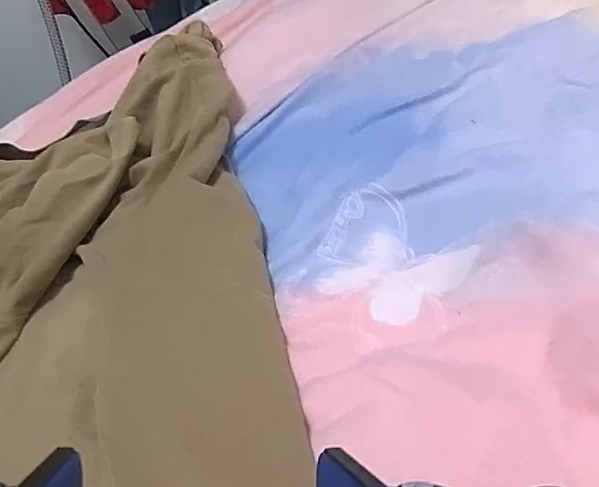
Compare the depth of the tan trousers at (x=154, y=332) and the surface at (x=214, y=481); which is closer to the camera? The surface at (x=214, y=481)
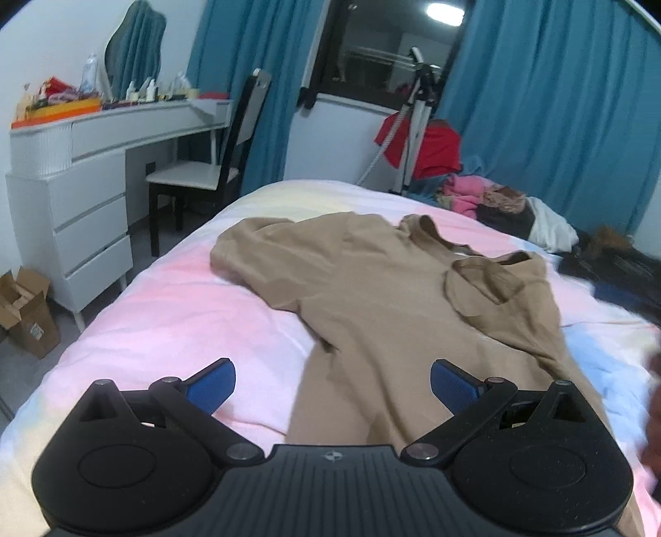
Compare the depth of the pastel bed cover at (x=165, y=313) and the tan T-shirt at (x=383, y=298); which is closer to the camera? The pastel bed cover
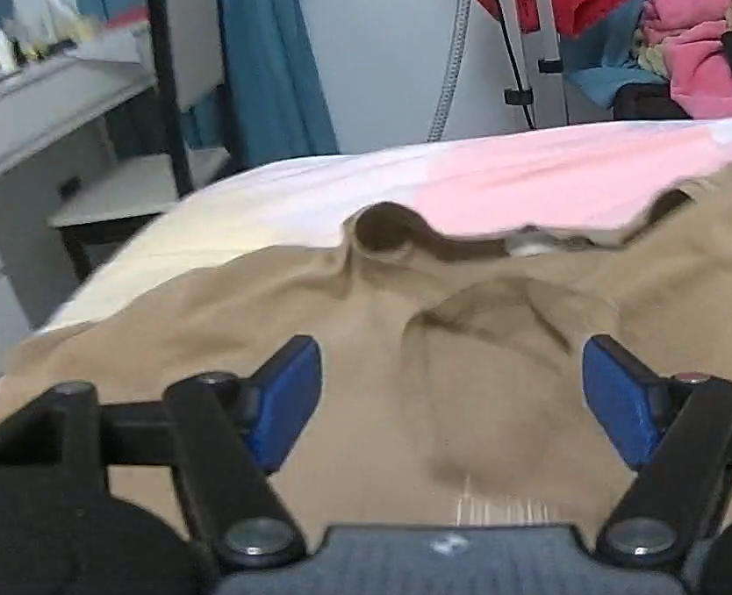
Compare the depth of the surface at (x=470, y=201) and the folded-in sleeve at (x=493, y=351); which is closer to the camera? The folded-in sleeve at (x=493, y=351)
